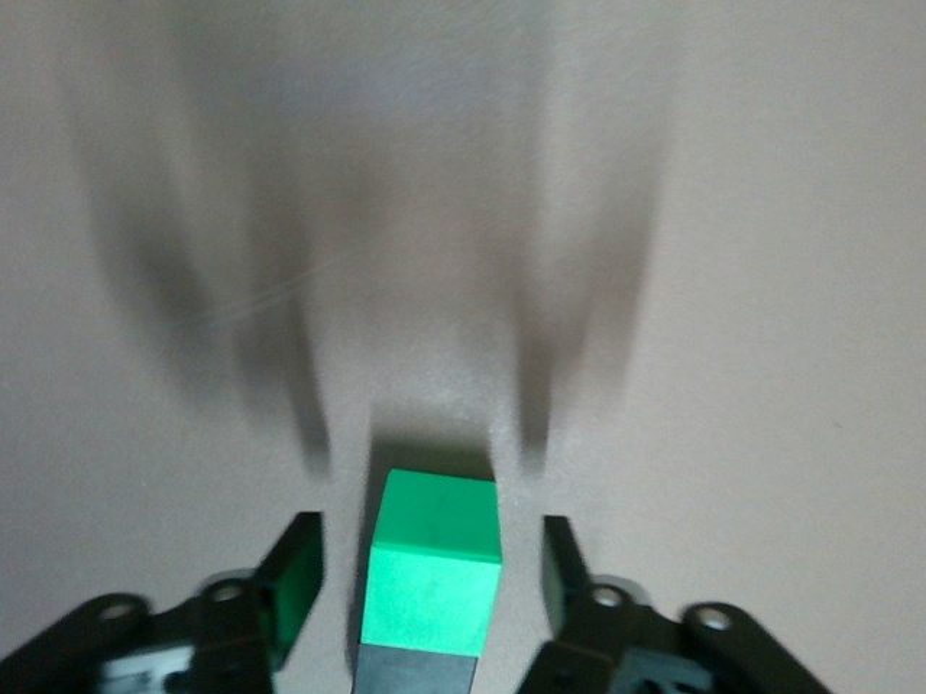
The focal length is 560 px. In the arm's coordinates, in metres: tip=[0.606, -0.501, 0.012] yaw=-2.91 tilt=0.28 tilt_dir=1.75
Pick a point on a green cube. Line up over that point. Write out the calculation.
Green cube: at (436, 555)
Where the gripper would land: (432, 565)
Error right in the picture ≈ 0.003 m
Error up in the picture ≈ 0.017 m
Picture right, in the arm's axes = (cos(yaw), sin(yaw)) = (cos(-2.91), sin(-2.91)) = (-0.973, -0.230)
Picture up, in the arm's axes = (-sin(yaw), cos(yaw)) = (0.230, -0.973)
Move = error right * picture right + error up * picture up = 0.003 * (-0.973, -0.230) + 0.017 * (0.230, -0.973) = (0.001, -0.017) m
Goal = tip + move = (0.606, -0.501) + (0.001, -0.017) = (0.607, -0.518) m
Distance to move = sqrt(0.001^2 + (-0.017)^2) = 0.017 m
Lined up before moving (within 0.02 m)? 0.017 < 0.02, so yes
